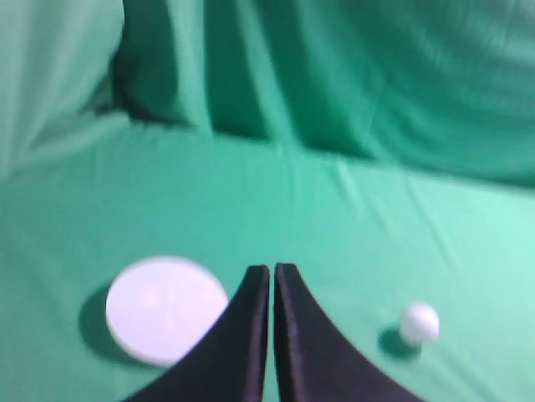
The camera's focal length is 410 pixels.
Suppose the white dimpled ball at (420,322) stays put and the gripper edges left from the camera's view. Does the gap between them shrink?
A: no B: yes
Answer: A
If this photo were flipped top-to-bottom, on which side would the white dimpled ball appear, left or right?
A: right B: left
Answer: A
